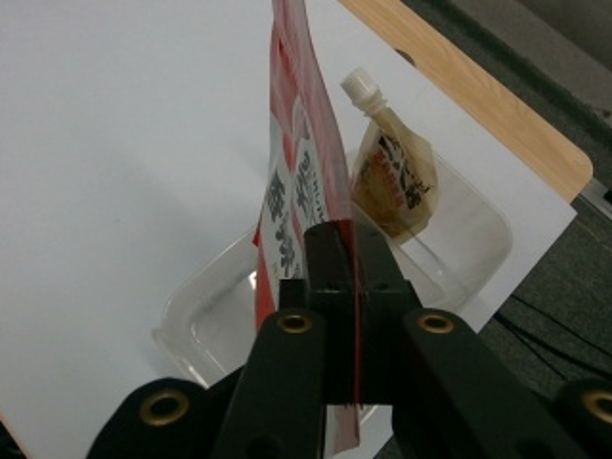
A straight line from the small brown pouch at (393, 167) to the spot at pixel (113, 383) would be 263 millimetres long.
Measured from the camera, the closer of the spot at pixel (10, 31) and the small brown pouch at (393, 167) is the small brown pouch at (393, 167).
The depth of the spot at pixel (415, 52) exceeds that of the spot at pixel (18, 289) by 174 millimetres.
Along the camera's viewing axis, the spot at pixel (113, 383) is 312 millimetres out.
